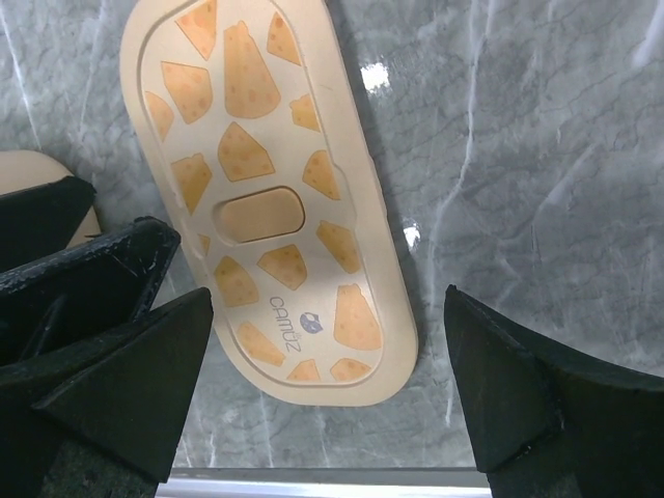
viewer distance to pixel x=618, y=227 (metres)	0.13
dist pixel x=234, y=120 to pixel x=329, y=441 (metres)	0.17
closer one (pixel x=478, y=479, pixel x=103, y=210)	pixel x=478, y=479
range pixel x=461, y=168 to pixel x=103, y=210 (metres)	0.19
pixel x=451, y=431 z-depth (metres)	0.18
